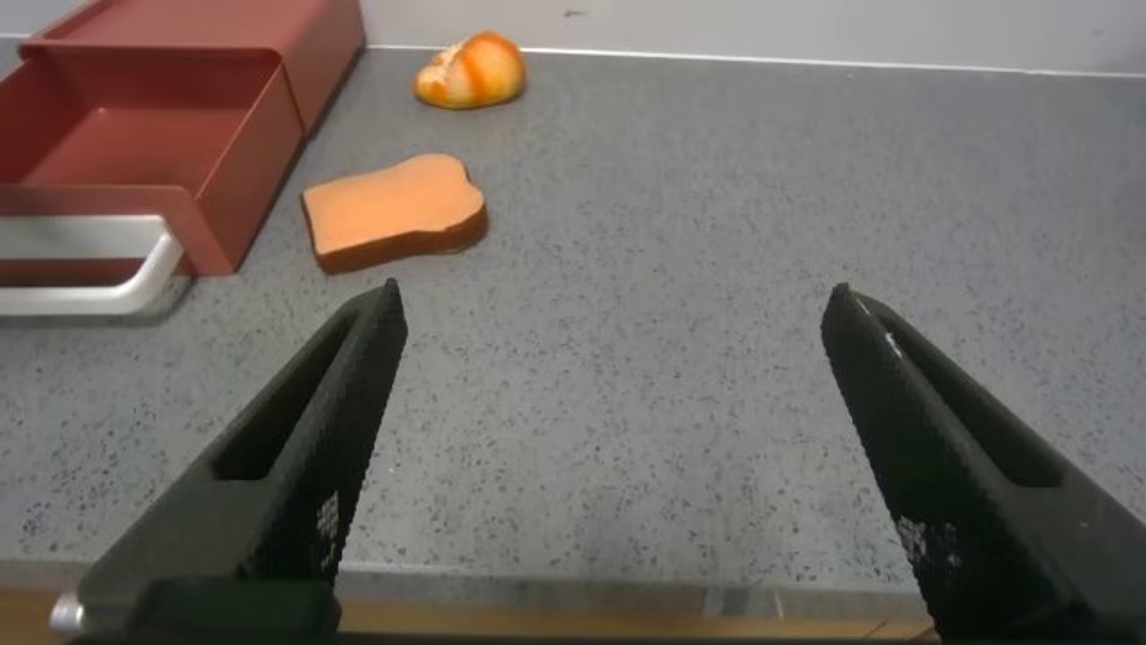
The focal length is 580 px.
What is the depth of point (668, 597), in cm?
24.8
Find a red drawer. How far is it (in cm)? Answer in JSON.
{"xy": [135, 135], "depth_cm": 47.7}
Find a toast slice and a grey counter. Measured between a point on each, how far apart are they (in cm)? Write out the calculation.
Toast slice: at (394, 206), depth ≈ 38.8 cm
Grey counter: at (717, 323), depth ≈ 35.0 cm
Offset across the image ≈ 22.0 cm
Depth offset = 38.8 − 35.0 = 3.8 cm
Distance = √(offset across the image² + depth offset²) = √(22.0² + 3.8²) = 22.3 cm
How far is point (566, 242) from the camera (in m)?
0.401
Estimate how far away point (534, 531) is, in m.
0.260
